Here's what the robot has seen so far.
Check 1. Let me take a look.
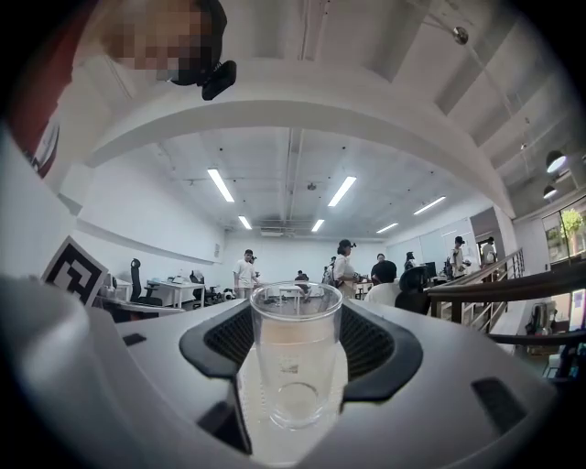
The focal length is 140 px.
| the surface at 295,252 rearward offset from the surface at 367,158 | 3.25 m |
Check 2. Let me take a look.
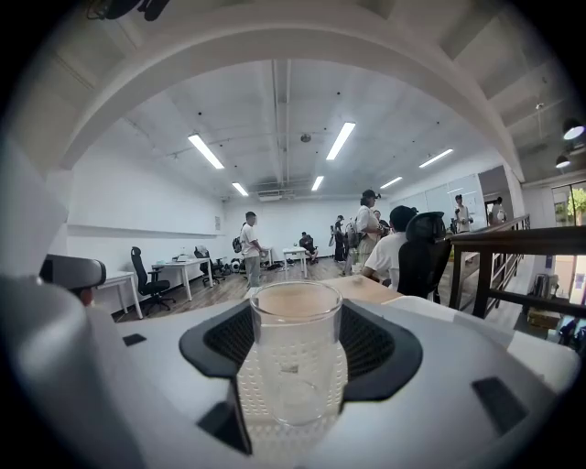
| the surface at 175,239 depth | 2.95 m |
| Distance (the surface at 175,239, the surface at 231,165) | 2.60 m |
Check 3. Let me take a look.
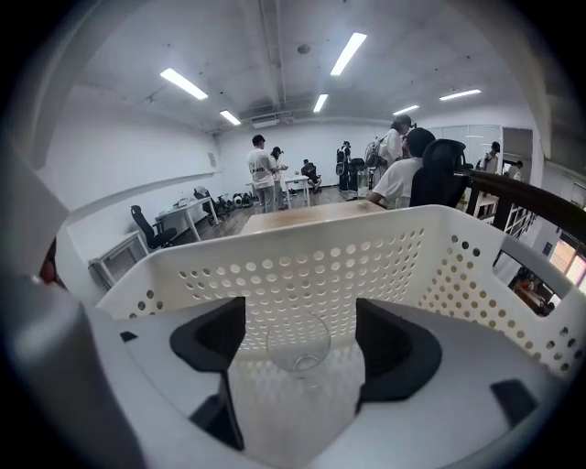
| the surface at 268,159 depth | 2.07 m |
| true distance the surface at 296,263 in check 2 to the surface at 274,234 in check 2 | 1.56 m |
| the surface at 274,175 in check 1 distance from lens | 3.23 m |
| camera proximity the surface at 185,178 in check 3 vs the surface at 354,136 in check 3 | the surface at 185,178 in check 3 |
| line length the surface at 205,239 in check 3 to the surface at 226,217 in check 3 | 1.40 m |
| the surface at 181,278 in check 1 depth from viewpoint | 2.58 m |
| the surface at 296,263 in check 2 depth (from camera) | 5.53 m |
